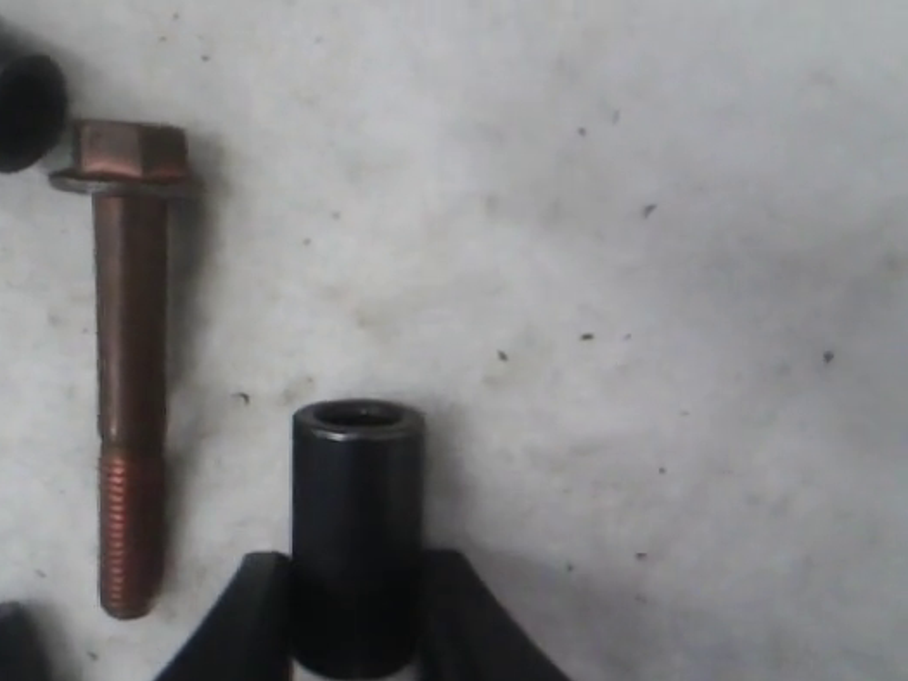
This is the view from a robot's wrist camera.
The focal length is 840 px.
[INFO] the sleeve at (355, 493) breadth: 0.017 m
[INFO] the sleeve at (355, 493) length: 0.036 m
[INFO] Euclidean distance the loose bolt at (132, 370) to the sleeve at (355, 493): 0.038 m
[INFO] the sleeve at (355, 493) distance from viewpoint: 0.104 m
